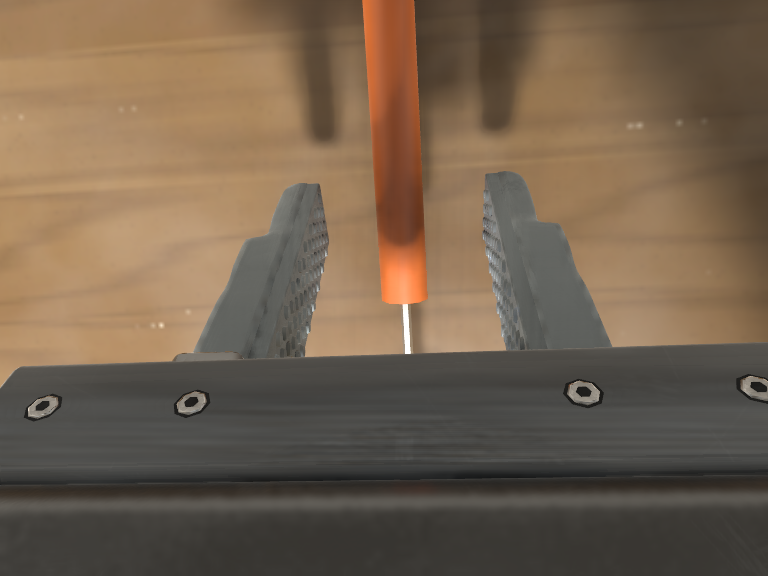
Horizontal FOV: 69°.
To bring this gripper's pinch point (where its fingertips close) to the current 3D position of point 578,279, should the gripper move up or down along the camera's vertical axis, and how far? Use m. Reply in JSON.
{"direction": "down", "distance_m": 0.021}

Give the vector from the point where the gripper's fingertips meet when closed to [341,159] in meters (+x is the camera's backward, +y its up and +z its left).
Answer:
(-0.028, 0.021, 0.020)

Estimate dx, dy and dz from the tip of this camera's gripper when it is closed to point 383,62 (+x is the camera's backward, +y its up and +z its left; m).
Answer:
(0.016, 0.036, 0.006)

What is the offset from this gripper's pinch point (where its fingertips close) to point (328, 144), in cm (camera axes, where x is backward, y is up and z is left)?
(-2.8, 2.6, 2.4)

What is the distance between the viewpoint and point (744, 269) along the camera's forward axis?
0.186 meters

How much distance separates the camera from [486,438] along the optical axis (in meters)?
0.066

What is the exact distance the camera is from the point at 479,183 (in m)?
0.188

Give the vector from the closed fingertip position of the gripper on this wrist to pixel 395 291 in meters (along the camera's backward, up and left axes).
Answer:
(0.002, -0.024, 0.002)

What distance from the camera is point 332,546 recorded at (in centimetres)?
5.6

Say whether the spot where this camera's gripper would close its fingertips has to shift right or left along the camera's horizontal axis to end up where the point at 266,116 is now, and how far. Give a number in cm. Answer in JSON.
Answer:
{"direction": "left", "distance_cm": 4.5}

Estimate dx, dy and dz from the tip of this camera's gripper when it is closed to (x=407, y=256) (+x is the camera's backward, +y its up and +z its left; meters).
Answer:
(0.005, -0.014, -0.001)

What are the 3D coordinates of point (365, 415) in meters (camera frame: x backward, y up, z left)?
(-0.070, -0.016, 0.002)

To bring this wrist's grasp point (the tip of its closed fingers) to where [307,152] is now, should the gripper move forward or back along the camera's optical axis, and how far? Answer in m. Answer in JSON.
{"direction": "forward", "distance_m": 0.029}

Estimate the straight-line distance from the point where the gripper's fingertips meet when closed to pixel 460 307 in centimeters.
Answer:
4.9

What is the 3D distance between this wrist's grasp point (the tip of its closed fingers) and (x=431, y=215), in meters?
0.031

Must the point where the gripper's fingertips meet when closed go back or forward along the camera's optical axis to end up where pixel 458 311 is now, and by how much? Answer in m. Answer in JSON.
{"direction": "forward", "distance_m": 0.034}

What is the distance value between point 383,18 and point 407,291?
72 mm

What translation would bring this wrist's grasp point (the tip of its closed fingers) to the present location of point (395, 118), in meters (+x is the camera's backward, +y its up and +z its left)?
(0.013, 0.022, 0.003)
